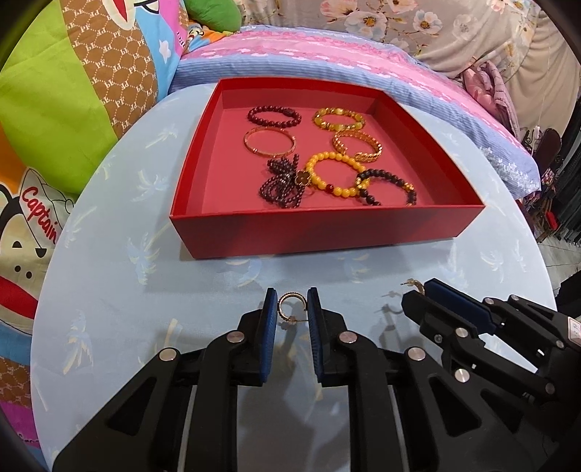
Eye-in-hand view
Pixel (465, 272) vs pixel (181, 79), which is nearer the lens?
Pixel (465, 272) is closest.
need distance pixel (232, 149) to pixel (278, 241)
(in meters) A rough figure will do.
~0.13 metres
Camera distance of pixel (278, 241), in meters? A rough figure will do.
0.14 metres, roughly.
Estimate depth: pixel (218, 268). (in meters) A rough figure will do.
It's roughly 0.15 metres from the lens.
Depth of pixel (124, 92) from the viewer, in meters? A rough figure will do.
About 0.21 metres from the camera.
